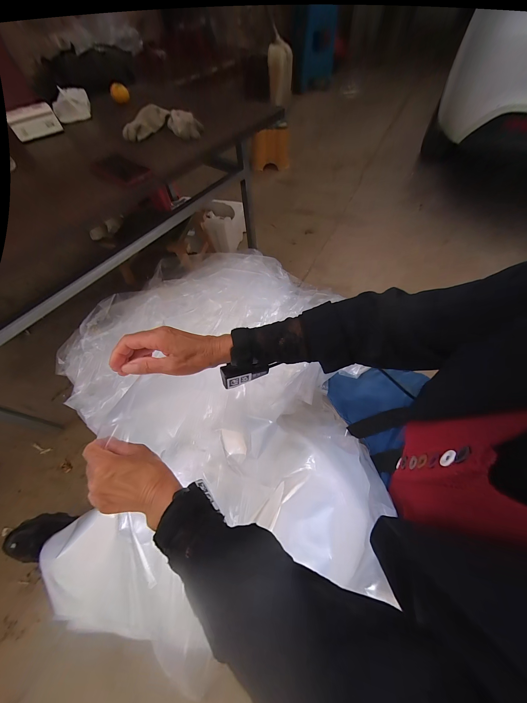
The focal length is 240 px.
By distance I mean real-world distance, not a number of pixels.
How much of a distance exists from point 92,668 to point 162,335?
0.85 metres

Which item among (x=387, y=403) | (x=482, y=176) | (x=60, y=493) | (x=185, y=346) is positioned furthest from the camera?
(x=482, y=176)

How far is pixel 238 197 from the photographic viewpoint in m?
1.24

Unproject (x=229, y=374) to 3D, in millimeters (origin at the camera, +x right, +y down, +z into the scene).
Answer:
(-50, 33, 346)

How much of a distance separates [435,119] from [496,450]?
72.06 inches

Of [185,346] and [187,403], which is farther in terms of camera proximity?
[187,403]

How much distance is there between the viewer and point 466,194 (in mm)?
1106

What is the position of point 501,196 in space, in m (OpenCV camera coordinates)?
(1.019, -0.662, 1.024)

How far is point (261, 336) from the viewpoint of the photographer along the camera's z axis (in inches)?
12.60

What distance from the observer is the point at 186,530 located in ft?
0.78

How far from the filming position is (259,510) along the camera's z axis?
41.1 cm

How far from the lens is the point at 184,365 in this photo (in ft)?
0.96

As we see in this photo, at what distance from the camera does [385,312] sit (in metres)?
0.31

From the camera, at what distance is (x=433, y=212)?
3.921ft

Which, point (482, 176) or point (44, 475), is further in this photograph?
point (482, 176)

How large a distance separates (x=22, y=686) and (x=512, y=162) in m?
2.17

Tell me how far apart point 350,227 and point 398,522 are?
4.522 ft

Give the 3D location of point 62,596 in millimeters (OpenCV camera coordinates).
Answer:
(-415, 508, 495)

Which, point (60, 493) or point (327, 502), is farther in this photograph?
point (60, 493)

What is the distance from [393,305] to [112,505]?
16.34 inches

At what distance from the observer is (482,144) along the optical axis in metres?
0.96

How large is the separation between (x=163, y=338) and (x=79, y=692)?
867 mm

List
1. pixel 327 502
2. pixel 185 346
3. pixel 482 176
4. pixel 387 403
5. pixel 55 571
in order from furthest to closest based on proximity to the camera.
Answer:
pixel 482 176 → pixel 55 571 → pixel 387 403 → pixel 327 502 → pixel 185 346
